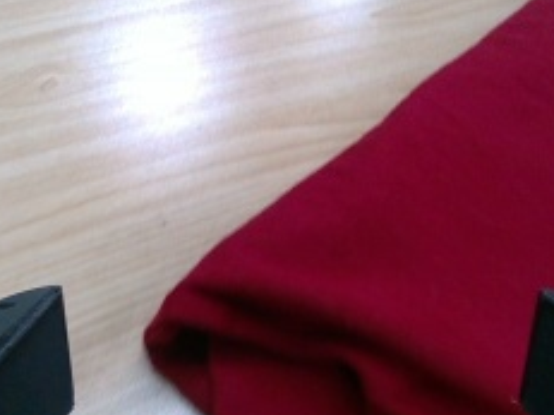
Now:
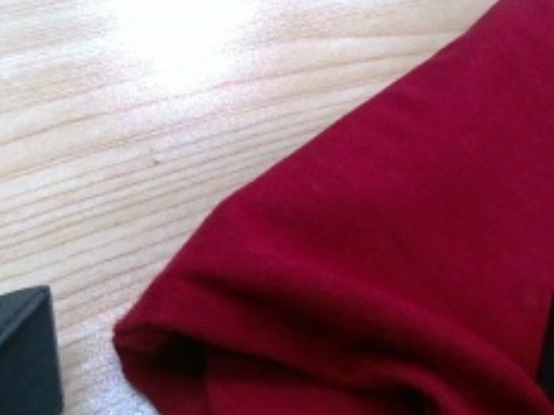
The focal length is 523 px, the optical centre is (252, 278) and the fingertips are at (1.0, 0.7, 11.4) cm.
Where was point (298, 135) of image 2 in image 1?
[266, 198]
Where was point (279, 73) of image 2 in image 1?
[250, 154]
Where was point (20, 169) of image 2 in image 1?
[66, 231]
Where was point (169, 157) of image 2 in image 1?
[173, 218]
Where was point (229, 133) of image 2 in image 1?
[216, 199]
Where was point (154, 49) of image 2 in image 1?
[158, 141]
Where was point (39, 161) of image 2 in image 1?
[80, 225]
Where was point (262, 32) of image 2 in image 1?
[237, 125]
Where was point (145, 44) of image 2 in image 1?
[150, 137]
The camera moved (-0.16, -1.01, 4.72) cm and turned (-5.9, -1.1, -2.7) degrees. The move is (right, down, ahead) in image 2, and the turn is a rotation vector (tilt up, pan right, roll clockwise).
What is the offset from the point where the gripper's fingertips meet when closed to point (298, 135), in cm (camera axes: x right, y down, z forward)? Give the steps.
In image 1: (266, 198)
Lens distortion: small
Without the rotation = (266, 198) rotated by (5.9, 1.1, 2.7) degrees = (282, 143)
Parallax in x = 282 − 298 = -16 px
Pixels from centre = 282 − 252 = 30 px
Depth = (focal length × move right − pixels from centre × move ahead) ÷ parallax = (523 × (-0.16) − 30 × 4.72) ÷ (-16) = (-83.68 − 141.6) ÷ (-16) = -225.28 ÷ (-16) = 14.1 cm
Right of the camera = (x − centre x) × depth ÷ focal length = (298 − 252) × 14.1 ÷ 523 = 1.2 cm
Down from the camera = (y − centre y) × depth ÷ focal length = (135 − 278) × 14.1 ÷ 523 = -3.9 cm
Offset = (right, down, depth) − fingertips = (1.2, -3.9, 14.1) − (1.0, 0.7, 11.4) = (0.2, -4.6, 2.7) cm
Between the fingers? no
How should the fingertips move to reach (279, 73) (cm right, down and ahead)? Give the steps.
In image 1: (250, 154)
Lens distortion: small
Without the rotation = (250, 154) rotated by (5.9, 1.1, 2.7) degrees = (267, 96)
Parallax in y = 96 − 73 = 23 px
Pixels from centre = 96 − 278 = -182 px
Depth = (focal length × move down − pixels from centre × move ahead) ÷ parallax = (523 × (-1.01) − (-182) × 4.72) ÷ 23 = (-528.23 − (-859.04)) ÷ 23 = 330.81 ÷ 23 = 14.4 cm
Right of the camera = (x − centre x) × depth ÷ focal length = (279 − 252) × 14.4 ÷ 523 = 0.7 cm
Down from the camera = (y − centre y) × depth ÷ focal length = (73 − 278) × 14.4 ÷ 523 = -5.6 cm
Offset = (right, down, depth) − fingertips = (0.7, -5.6, 14.4) − (1.0, 0.7, 11.4) = (-0.3, -6.3, 3.0) cm
Between the fingers? no
